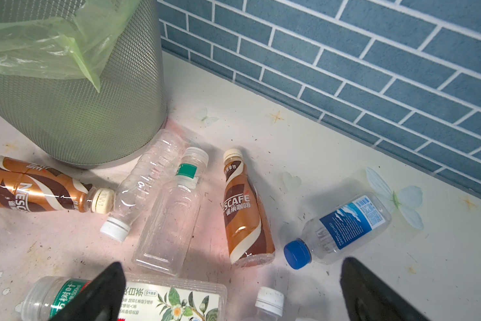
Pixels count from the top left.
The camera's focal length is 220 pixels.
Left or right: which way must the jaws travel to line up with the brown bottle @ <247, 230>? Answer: Right.
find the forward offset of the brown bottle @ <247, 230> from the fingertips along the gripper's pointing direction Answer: Roughly 13.7 centimetres.
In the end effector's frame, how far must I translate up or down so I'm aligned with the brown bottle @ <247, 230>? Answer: 12.2 centimetres down.
